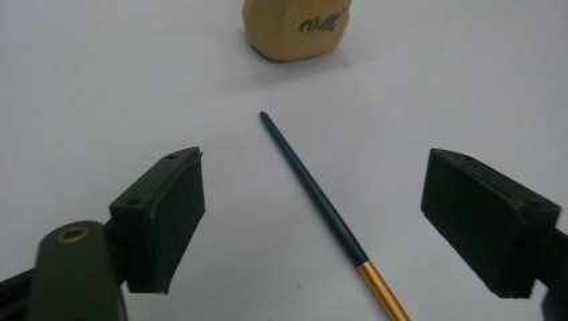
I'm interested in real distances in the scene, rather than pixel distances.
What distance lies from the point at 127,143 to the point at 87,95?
51mm

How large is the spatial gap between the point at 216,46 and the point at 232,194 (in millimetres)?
134

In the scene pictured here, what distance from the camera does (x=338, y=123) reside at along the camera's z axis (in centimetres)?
19.9

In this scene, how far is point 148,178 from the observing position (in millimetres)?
79

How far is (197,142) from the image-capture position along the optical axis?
0.579 ft

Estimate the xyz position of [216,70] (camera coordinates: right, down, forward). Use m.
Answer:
(-0.050, -0.067, 0.216)

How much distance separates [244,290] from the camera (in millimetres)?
133

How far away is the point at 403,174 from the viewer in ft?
0.59

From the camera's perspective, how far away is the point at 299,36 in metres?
0.21

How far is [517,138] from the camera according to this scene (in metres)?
0.21

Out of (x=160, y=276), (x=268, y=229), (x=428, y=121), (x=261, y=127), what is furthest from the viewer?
(x=428, y=121)

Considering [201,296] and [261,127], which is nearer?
[201,296]

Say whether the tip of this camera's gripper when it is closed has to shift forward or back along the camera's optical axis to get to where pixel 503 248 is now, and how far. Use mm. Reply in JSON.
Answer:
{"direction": "back", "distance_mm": 45}

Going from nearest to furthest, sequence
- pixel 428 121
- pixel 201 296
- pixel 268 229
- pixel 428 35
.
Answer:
pixel 201 296 < pixel 268 229 < pixel 428 121 < pixel 428 35

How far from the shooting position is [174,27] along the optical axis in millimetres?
240

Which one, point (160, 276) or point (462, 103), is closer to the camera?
point (160, 276)

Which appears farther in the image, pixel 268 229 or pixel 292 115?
pixel 292 115

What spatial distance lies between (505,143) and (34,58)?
13.36 inches

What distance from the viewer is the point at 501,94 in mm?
240

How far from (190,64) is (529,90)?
11.15 inches

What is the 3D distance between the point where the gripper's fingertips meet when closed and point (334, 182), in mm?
62

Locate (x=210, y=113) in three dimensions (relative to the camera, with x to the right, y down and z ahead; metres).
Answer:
(-0.048, -0.031, 0.191)

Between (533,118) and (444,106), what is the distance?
7.5cm

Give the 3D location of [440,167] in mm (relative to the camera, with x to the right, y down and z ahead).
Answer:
(49, 2, 91)

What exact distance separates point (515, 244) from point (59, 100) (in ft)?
0.77

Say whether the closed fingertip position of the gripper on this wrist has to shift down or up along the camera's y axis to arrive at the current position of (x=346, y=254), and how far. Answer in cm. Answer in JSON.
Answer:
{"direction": "down", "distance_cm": 4.1}

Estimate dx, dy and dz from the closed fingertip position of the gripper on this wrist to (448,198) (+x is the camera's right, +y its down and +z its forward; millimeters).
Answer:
(40, 4, -25)
